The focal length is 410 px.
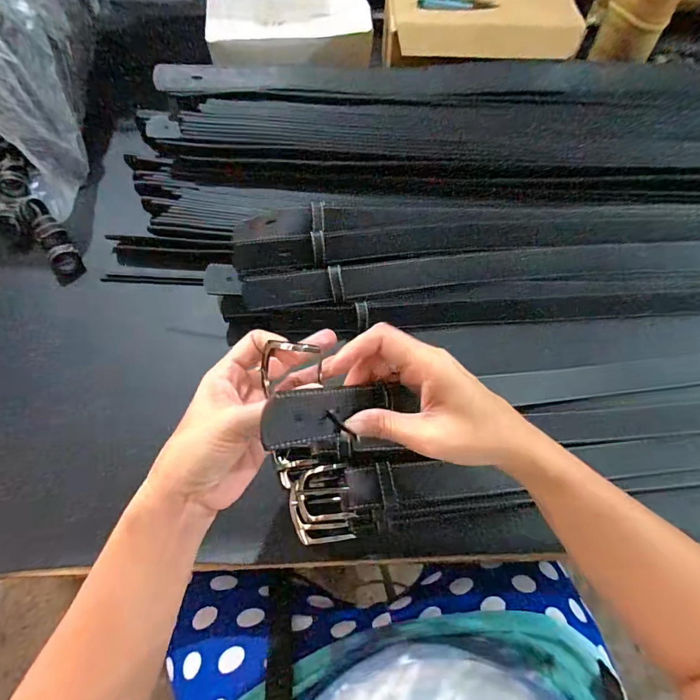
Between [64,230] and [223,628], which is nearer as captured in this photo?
[223,628]

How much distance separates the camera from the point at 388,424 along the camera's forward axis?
0.262m

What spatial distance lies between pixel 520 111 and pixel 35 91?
0.592 meters

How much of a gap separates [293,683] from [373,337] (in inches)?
12.89

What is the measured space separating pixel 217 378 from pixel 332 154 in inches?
15.55

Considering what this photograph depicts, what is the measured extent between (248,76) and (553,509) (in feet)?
1.814

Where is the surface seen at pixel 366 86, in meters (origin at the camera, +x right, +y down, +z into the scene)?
(0.021, -0.333, 0.515)

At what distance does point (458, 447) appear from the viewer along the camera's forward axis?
0.261 m

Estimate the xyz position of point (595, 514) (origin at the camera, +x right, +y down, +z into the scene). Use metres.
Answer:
(0.161, 0.108, 0.271)

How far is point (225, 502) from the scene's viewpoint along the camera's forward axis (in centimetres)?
26.9

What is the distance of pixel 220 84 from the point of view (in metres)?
0.489

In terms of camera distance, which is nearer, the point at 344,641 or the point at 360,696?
the point at 360,696

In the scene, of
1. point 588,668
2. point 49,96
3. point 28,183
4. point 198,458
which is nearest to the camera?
point 198,458

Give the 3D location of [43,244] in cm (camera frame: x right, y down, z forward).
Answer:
(-36.5, -12.6, 47.8)

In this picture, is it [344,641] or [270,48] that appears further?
[270,48]

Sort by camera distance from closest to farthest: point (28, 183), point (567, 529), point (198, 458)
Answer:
point (198, 458) < point (567, 529) < point (28, 183)

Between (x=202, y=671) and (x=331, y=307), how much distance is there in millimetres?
373

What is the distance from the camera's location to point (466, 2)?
20.20 inches

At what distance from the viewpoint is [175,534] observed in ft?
0.813

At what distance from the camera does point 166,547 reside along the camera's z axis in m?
0.243

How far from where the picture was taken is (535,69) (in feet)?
1.714

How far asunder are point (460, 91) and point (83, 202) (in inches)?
19.82

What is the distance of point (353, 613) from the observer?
1.393 ft
